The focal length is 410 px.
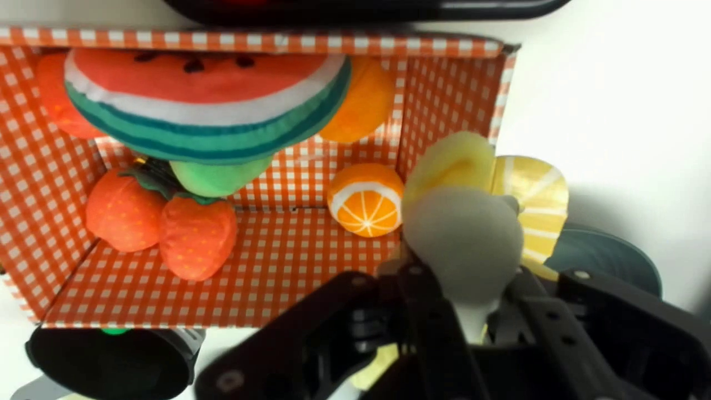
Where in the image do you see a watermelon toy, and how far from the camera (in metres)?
(205,111), 0.175 metres

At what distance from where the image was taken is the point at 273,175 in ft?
1.01

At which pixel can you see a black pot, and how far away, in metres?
[111,361], 0.340 metres

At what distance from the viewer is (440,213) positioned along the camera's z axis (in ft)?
0.46

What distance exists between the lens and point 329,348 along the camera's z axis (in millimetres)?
105

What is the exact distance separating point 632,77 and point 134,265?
37.1cm

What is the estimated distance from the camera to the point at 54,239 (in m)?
0.26

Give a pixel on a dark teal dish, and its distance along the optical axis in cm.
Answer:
[602, 261], 37.4 cm

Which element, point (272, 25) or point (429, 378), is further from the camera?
point (272, 25)

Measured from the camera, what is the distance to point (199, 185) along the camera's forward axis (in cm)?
24.0

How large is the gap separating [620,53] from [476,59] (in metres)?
0.15

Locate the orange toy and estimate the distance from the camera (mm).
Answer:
(366, 203), 273 mm

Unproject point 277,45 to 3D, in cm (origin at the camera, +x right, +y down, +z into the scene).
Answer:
(-3.2, -6.2, 16.2)

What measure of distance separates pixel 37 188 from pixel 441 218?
240 mm

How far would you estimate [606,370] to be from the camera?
7.7 centimetres

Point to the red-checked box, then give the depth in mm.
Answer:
(311, 250), 300 mm

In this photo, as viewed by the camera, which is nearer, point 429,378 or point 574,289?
point 429,378

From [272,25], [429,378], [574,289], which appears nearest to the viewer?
[429,378]

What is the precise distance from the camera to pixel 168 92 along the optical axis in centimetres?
17.4

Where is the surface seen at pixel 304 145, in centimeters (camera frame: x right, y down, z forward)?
(-3.7, -4.0, 29.3)

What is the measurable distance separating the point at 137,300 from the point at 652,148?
39.4 cm

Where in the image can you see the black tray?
[377,12]

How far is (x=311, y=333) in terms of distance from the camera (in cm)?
9.8
